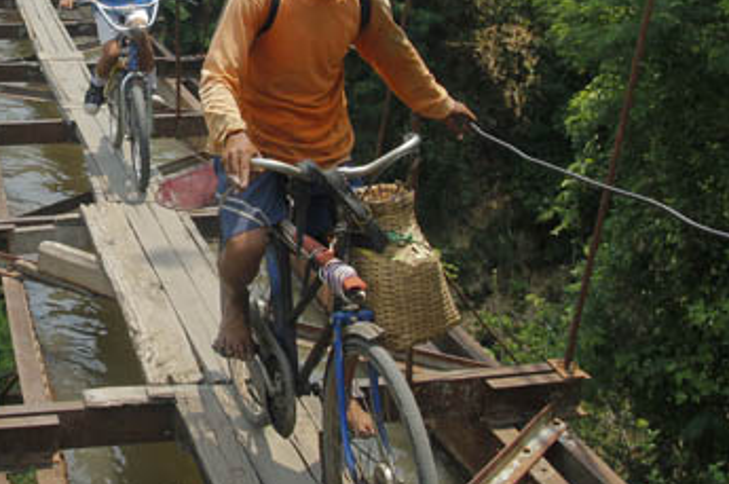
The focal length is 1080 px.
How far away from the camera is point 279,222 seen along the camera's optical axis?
9.49ft

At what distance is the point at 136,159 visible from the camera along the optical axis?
558 cm

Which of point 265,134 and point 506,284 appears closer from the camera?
point 265,134

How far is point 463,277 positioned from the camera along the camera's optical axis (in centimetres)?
1181

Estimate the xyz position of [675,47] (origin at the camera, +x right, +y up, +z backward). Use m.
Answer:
(1.89, 1.20, -6.91)

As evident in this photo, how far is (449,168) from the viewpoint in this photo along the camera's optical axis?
40.4ft

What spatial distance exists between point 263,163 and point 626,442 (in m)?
5.19

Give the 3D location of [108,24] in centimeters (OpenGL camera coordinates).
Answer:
(-136, 116, -559)

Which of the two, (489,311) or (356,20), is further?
(489,311)

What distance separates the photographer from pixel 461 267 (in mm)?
11814

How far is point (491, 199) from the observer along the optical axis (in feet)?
40.1

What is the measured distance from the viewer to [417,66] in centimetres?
308

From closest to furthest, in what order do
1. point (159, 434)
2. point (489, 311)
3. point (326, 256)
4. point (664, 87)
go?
point (326, 256) < point (159, 434) < point (664, 87) < point (489, 311)

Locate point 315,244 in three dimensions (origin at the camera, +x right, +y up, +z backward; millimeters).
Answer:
(-126, -5, -2749)

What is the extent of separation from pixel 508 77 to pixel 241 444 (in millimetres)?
9431

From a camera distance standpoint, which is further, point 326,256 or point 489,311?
point 489,311

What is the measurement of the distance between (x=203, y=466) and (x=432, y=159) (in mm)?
9445

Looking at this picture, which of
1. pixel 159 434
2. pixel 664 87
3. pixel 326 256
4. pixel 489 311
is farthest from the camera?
pixel 489 311

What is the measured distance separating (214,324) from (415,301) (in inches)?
61.0

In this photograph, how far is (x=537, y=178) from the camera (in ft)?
39.9

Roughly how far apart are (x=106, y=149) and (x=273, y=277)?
3433mm

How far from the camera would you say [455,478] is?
4218 mm

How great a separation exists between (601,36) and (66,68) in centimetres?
383
